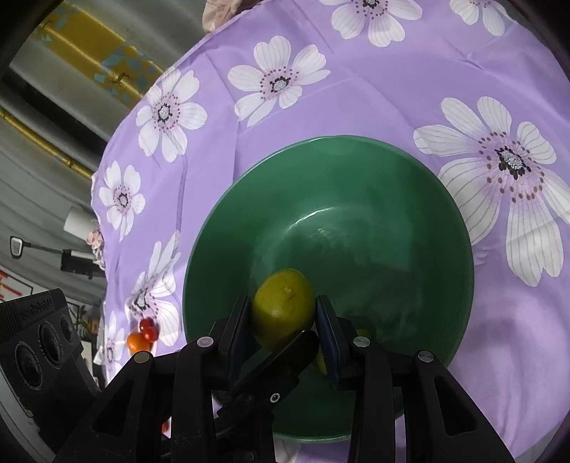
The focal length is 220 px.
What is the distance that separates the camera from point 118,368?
351mm

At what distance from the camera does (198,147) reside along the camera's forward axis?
461mm

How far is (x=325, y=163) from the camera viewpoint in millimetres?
165

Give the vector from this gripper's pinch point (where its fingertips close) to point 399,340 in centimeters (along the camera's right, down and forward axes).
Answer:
(8.2, 3.2, 0.2)

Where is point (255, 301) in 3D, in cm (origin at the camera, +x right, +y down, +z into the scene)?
(-1.5, 2.9, 10.9)

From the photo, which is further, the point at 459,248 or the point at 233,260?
the point at 233,260

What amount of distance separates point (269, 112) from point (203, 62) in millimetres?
240

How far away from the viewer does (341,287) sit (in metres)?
0.177

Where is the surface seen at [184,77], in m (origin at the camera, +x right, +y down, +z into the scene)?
(-0.244, -0.406, 0.379)

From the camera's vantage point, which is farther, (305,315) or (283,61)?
(283,61)

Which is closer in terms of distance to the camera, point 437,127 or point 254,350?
point 254,350

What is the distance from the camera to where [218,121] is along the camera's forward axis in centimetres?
43.7

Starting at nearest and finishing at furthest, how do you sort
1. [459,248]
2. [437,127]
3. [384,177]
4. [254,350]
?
1. [459,248]
2. [254,350]
3. [384,177]
4. [437,127]

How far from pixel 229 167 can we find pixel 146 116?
36.9cm

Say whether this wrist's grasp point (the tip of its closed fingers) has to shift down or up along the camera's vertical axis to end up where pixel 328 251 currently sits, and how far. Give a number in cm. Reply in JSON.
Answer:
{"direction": "up", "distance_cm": 3.0}

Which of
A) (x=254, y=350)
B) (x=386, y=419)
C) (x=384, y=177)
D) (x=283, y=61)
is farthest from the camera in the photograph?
(x=283, y=61)

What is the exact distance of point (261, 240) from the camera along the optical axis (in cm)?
22.3

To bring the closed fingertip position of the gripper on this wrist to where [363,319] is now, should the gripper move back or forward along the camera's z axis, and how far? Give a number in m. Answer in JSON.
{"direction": "forward", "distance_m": 0.026}

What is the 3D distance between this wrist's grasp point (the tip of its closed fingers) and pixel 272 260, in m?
0.094

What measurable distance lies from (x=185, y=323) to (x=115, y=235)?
0.700 m

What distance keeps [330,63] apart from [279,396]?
52.4 centimetres

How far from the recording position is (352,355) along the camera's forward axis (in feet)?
0.239

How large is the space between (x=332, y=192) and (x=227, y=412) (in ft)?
0.583

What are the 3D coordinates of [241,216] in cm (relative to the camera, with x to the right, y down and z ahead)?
(-4.0, -2.6, 20.1)

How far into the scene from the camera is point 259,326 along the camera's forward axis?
10.4 cm

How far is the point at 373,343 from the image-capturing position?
7.5 centimetres

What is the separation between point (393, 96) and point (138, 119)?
24.10 inches
